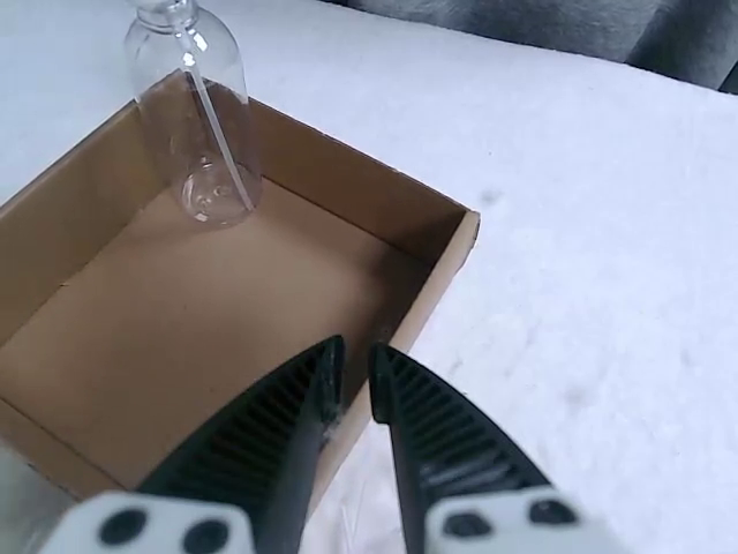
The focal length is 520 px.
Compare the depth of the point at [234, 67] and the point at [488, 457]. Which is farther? The point at [234, 67].
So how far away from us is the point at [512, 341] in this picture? Approximately 26.5 centimetres.
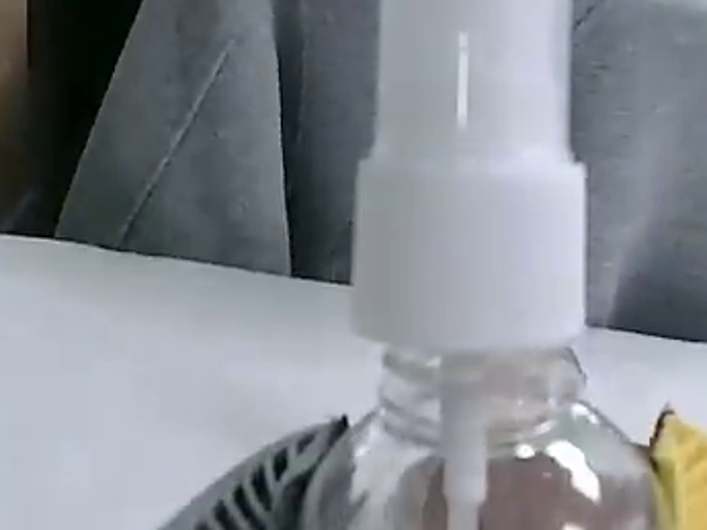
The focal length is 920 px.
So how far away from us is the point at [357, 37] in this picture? Approximately 50.4 centimetres.
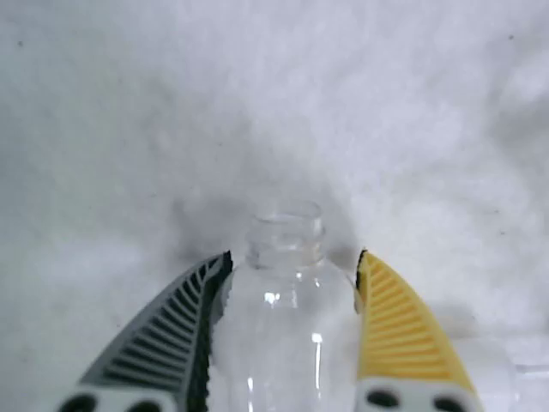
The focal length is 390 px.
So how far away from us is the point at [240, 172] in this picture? Approximately 12.6 centimetres.
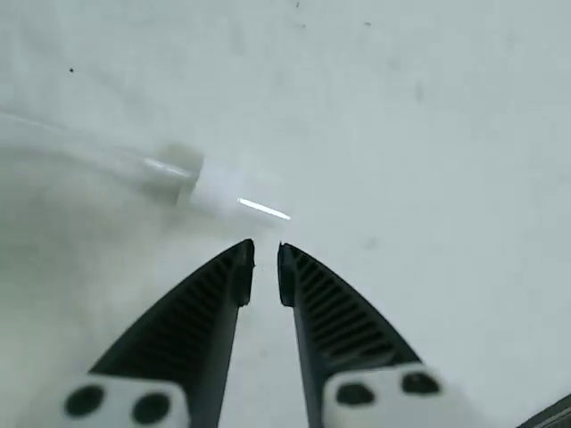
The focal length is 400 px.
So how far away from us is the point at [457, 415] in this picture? Approximately 7.2 centimetres.
